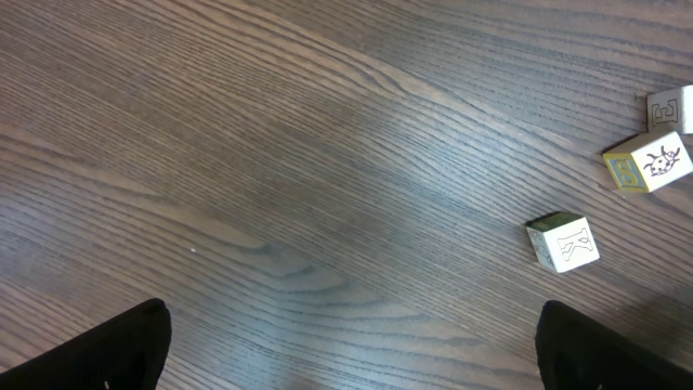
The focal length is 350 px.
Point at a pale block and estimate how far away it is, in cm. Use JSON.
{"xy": [669, 103], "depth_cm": 23.1}
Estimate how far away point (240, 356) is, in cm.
28.5
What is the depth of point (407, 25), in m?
0.257
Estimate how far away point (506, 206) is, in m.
0.263
